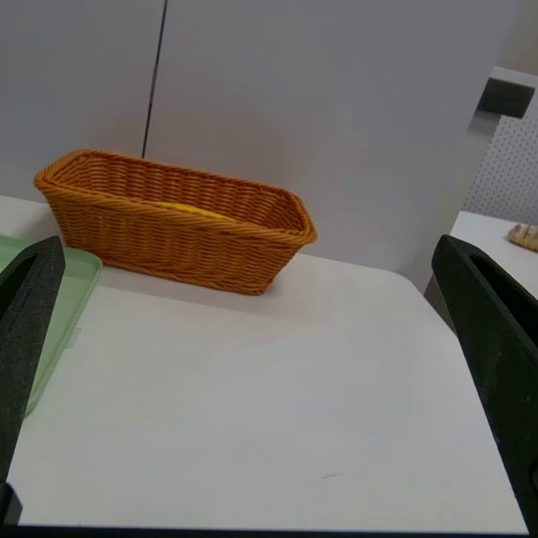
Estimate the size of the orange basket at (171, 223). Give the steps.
Real size ~ 25.7 cm
Opposite edges: (43, 196), (301, 249)
Apparent size = sqrt((301 - 43)**2 + (249 - 196)**2) = 263 px
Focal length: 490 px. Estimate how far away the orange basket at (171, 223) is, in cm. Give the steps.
Distance = focal length * real size / apparent size = 490 * 25.7 / 263 = 47.9 cm
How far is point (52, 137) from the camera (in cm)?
63.2
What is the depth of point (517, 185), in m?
1.407
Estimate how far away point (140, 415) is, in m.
0.330
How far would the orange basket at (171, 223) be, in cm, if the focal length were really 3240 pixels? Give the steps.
Distance = focal length * real size / apparent size = 3240 * 25.7 / 263 = 316.6 cm
